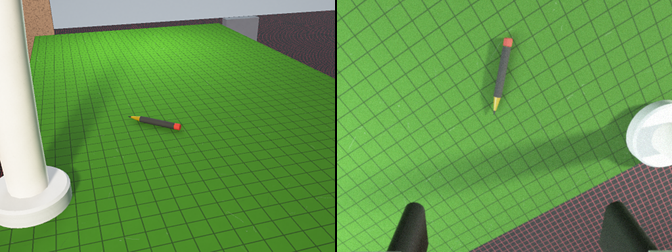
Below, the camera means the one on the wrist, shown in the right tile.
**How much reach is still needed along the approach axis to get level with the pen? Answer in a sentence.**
I'd say 0.254 meters.

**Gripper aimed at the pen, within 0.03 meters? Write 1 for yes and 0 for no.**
1

